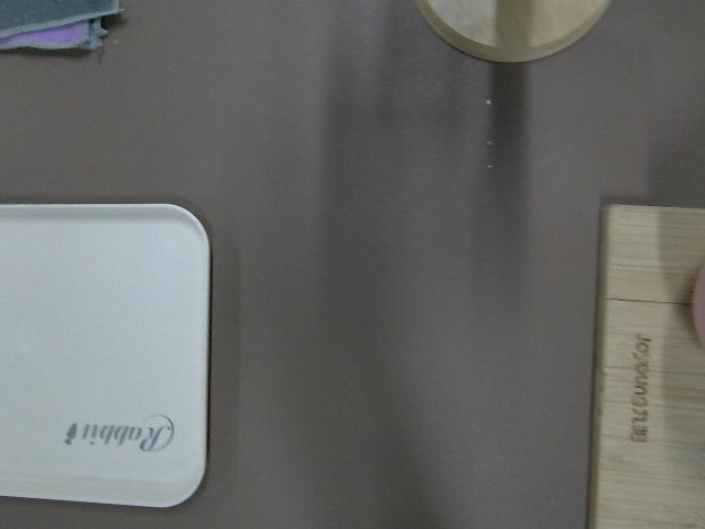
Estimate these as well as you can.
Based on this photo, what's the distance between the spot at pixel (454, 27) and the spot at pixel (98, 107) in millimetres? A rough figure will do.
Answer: About 281 millimetres.
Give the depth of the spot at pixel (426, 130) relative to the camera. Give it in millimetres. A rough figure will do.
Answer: About 372 millimetres.
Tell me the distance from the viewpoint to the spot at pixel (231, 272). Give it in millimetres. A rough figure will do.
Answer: About 386 millimetres.
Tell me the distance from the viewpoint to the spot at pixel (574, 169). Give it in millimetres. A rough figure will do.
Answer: About 359 millimetres.
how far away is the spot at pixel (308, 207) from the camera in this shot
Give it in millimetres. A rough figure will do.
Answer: About 380 millimetres.
